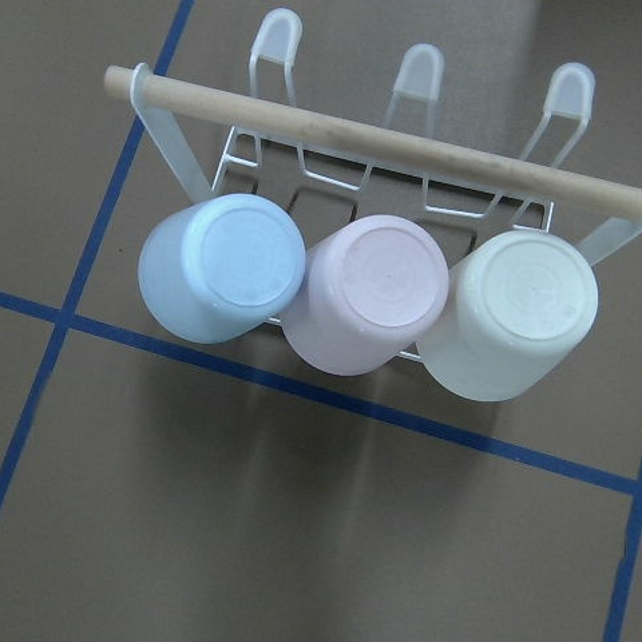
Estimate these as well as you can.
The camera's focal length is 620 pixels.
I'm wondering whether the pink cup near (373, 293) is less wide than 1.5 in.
no
